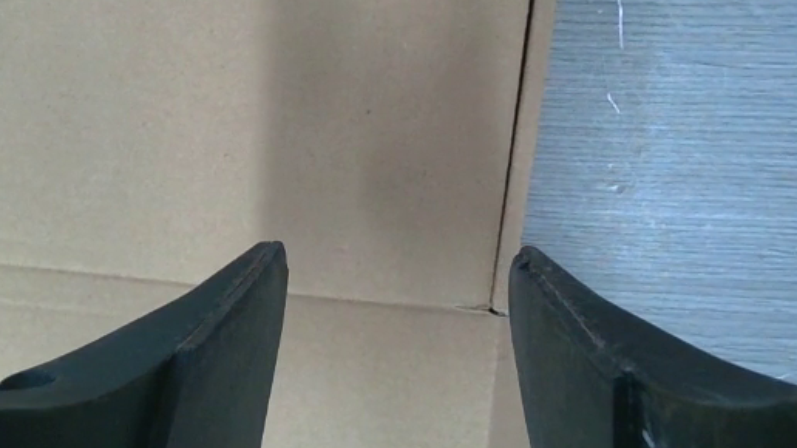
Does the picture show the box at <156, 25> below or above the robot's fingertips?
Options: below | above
above
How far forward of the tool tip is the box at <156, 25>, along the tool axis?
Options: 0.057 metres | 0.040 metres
0.057 metres
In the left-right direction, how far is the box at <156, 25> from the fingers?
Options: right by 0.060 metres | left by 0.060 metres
left by 0.060 metres
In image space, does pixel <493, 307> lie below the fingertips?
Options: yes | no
yes
